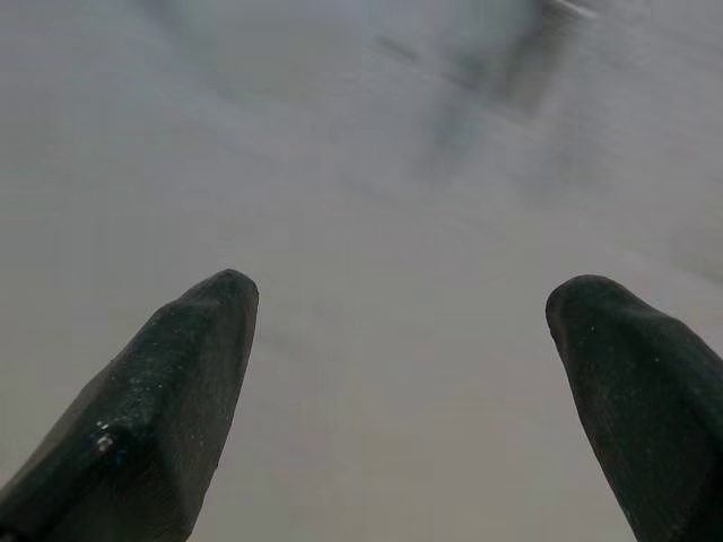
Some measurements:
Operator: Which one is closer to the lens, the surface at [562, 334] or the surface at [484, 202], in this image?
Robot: The surface at [562, 334] is closer to the camera.
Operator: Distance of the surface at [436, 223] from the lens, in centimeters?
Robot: About 24.1 cm.
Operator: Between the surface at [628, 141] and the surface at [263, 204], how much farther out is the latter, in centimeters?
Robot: About 3.8 cm.
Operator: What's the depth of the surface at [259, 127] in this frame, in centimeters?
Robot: Looks like 23.3 cm.
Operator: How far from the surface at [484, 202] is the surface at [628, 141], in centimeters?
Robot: Approximately 7.1 cm.
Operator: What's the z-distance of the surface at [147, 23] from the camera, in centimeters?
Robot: It's about 21.9 cm away.
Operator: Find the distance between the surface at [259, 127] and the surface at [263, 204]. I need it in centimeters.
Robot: Estimated: 4.2 cm.
